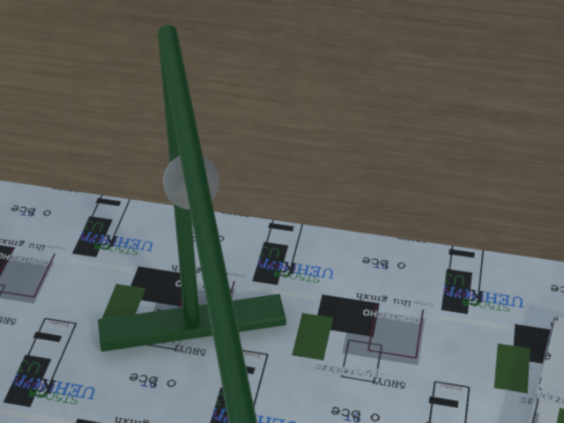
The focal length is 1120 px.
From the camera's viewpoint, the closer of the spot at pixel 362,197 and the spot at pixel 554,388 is the spot at pixel 554,388.
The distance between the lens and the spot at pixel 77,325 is 0.97 m.
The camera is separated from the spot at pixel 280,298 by 0.98 m.
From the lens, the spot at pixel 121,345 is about 0.95 m away.
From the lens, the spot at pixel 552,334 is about 0.93 m away.
